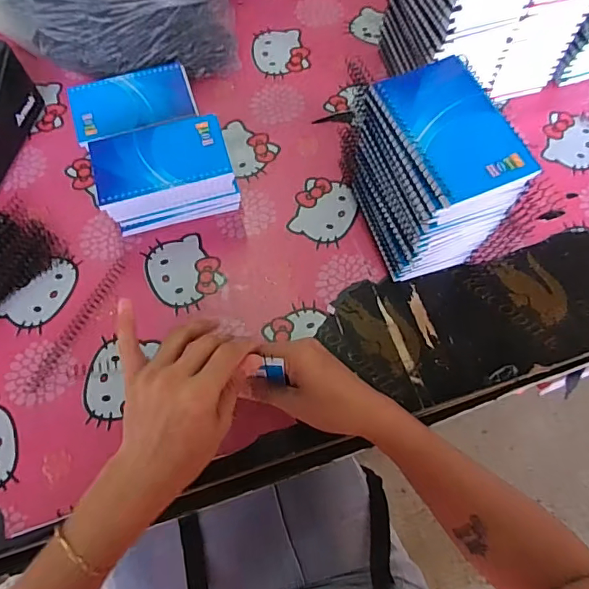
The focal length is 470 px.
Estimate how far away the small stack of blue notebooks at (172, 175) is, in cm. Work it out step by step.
Edge pixels: (96, 194), (229, 154)
True size ≈ 14.7 cm
Apparent size = √((229 − 96)² + (194 − 154)²) = 139 px
Distance from the camera = focal length × true size ÷ apparent size = 470 × 14.7 ÷ 139 = 49.7 cm
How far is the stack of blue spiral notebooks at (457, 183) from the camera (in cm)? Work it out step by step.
Edge pixels: (381, 80), (463, 263)
True size ≈ 19.2 cm
Apparent size = √((463 − 381)² + (263 − 80)²) = 201 px
Distance from the camera = focal length × true size ÷ apparent size = 470 × 19.2 ÷ 201 = 44.9 cm
